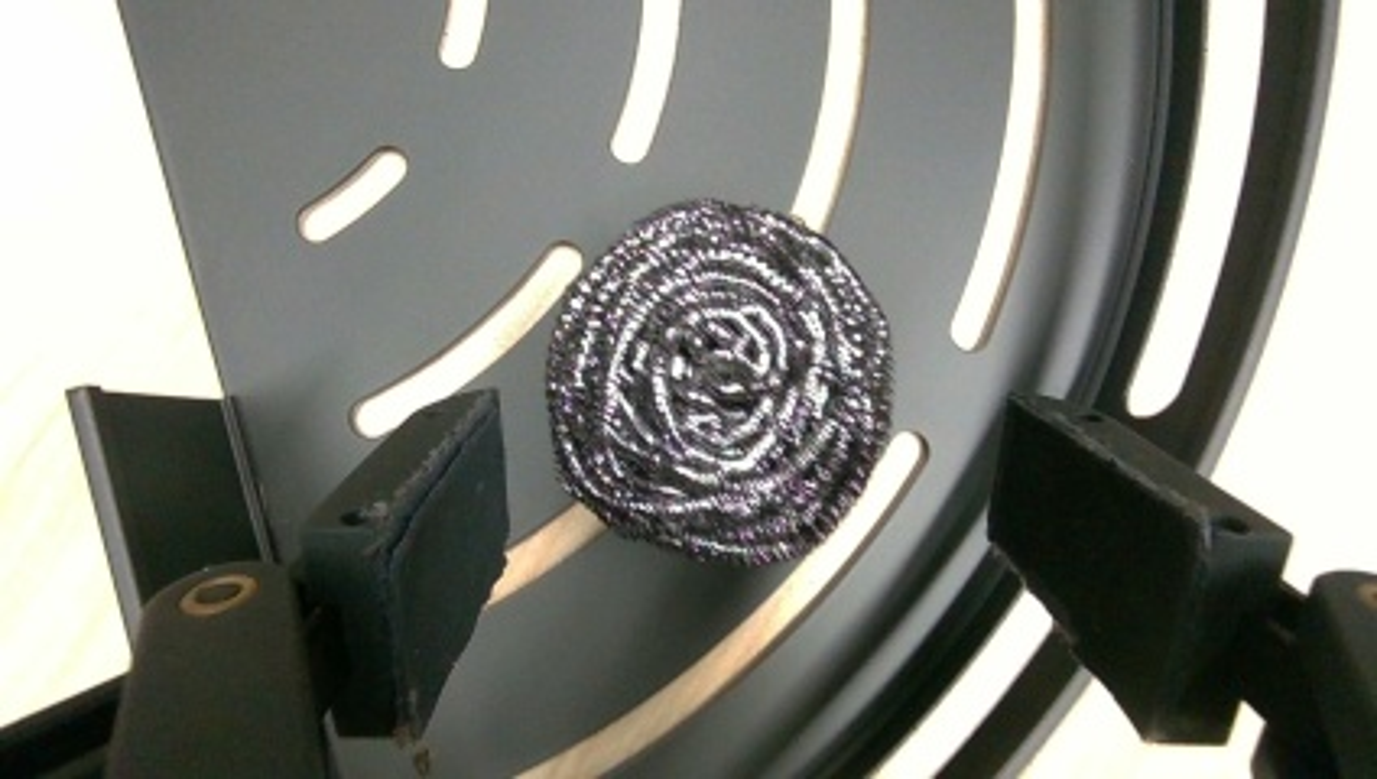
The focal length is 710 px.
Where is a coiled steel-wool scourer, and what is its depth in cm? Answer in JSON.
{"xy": [719, 378], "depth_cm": 10.4}
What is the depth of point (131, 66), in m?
0.143
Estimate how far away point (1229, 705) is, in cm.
7.0
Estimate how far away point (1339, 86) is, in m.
0.158
